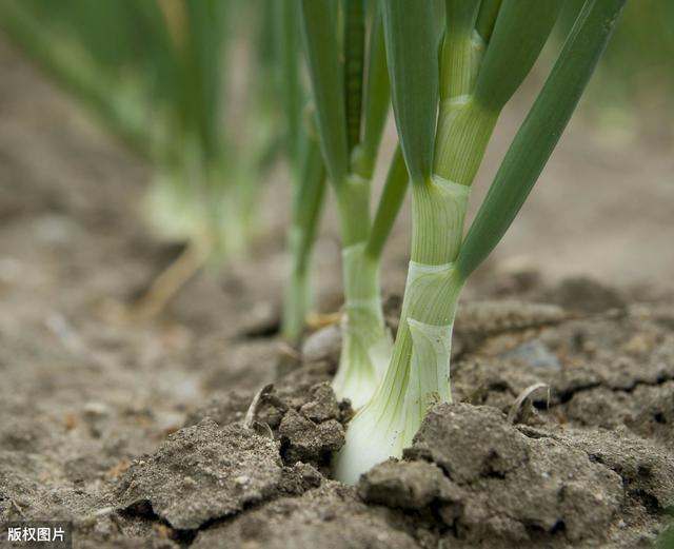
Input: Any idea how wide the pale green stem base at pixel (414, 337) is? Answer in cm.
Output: 1.8 cm.
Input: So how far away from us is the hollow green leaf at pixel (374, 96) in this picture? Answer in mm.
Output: 431 mm.
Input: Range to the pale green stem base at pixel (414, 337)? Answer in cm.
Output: 39.8 cm.
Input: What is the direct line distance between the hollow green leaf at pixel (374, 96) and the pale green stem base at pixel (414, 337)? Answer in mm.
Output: 93 mm.
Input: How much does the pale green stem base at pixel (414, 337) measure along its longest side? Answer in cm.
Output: 10.7 cm.
